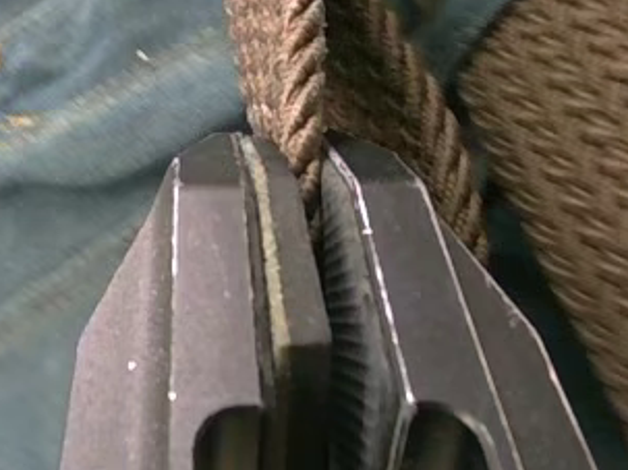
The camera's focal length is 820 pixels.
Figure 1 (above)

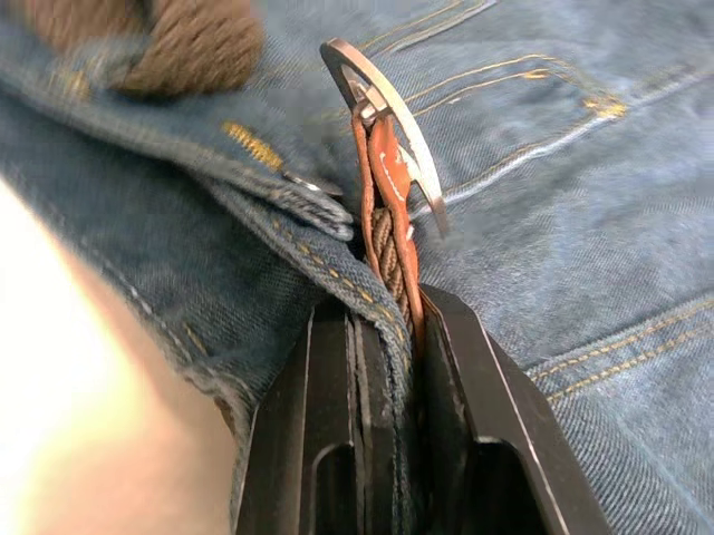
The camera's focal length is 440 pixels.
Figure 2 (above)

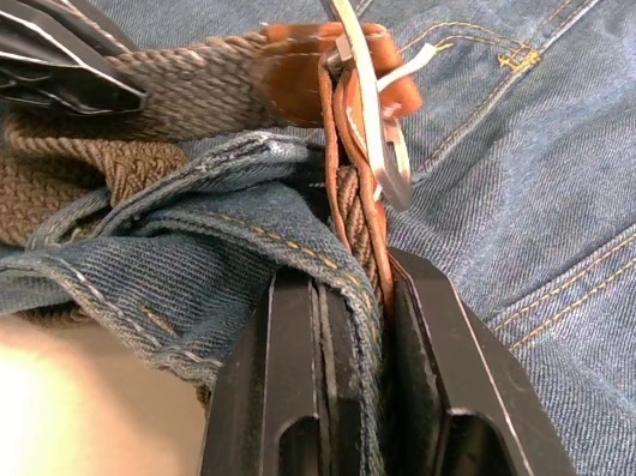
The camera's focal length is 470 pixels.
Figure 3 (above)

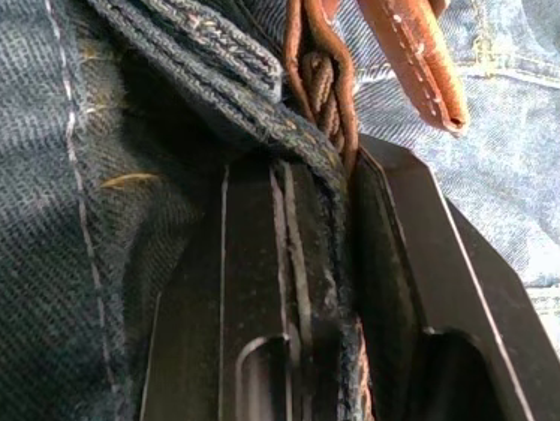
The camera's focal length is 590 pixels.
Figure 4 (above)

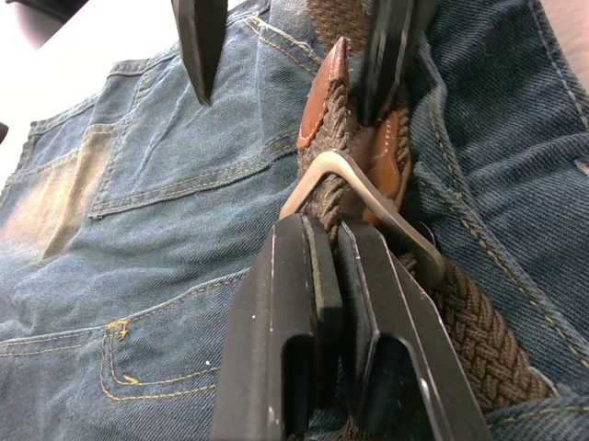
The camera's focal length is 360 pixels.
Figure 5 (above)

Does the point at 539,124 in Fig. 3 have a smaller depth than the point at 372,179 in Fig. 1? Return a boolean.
False
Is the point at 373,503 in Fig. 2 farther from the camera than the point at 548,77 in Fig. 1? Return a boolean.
False
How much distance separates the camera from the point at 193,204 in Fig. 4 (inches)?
3.7 inches.
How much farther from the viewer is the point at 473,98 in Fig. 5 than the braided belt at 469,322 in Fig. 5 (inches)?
1.5 inches.
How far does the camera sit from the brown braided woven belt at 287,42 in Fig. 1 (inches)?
3.5 inches.
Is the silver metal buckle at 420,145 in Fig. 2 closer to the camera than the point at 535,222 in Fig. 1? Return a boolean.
True
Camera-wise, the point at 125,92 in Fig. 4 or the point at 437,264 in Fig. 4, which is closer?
The point at 437,264 in Fig. 4.
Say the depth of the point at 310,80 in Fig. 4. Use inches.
3.3 inches.
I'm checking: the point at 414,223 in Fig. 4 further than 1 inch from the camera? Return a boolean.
True
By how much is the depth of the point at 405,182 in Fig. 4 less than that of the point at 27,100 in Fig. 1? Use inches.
5.3 inches.
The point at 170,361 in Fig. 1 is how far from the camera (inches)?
2.4 inches.
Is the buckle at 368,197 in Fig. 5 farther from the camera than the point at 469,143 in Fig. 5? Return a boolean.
False
